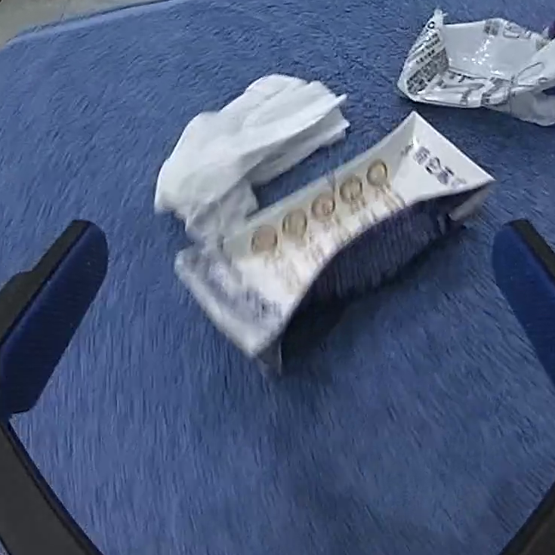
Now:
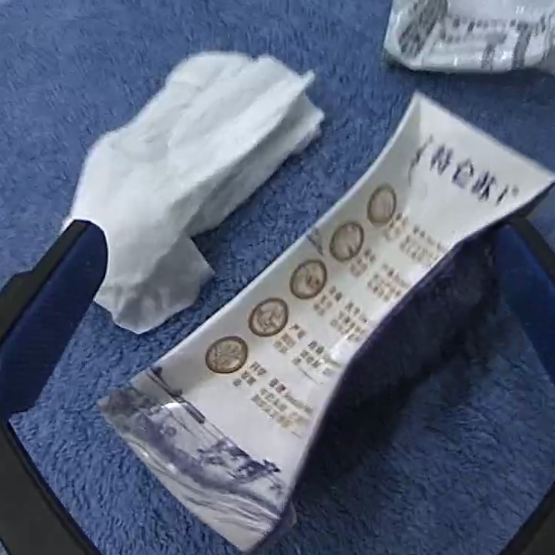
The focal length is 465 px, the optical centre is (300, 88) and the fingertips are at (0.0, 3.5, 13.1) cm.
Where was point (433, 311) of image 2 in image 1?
[395, 239]
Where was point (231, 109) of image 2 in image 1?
[287, 111]
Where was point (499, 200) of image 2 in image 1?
[452, 184]
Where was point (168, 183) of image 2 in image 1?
[239, 145]
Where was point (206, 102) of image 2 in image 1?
[271, 104]
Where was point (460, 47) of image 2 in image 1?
[449, 90]
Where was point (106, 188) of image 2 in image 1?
[198, 143]
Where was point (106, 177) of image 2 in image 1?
[198, 137]
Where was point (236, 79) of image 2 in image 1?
[294, 93]
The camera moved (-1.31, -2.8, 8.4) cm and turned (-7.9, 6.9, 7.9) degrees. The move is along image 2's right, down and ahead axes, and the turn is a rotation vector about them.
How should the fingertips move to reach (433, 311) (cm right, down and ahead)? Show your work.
Same point in image 1: (395, 239)
Lens distortion: too large to triangulate
Depth by eye ≈ 12.5 cm
Right of the camera ≈ 4.0 cm
Down from the camera ≈ 6.8 cm
From the fingertips = (right, down, depth) - fingertips = (4.0, 6.8, 12.5) - (0.0, 3.5, 13.1) = (4.0, 3.3, -0.6) cm
Is that point where the fingertips would close? no
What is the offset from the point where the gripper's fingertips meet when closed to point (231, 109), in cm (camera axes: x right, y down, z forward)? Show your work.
Same point in image 1: (287, 111)
Lens distortion: small
Without the rotation = (287, 111) rotated by (7.9, -6.9, -7.9) degrees = (229, 52)
Shift in y = 52 - 109 = -57 px
Pixels from centre = 52 - 88 = -36 px
Depth = (focal length · move down - pixels from centre · move ahead) / shift = (465 · (-2.8) - (-36) · 8.4) / (-57) = (-1302 - (-302.4)) / (-57) = -999.6 / (-57) = 17.5 cm
Right of the camera = (x - centre x) · depth / focal length = (231 - 300) · 17.5 / 465 = -2.6 cm
Down from the camera = (y - centre y) · depth / focal length = (109 - 88) · 17.5 / 465 = 0.8 cm
From the fingertips = (right, down, depth) - fingertips = (-2.6, 0.8, 17.5) - (0.0, 3.5, 13.1) = (-2.6, -2.7, 4.4) cm
Is that point where the fingertips would close? no
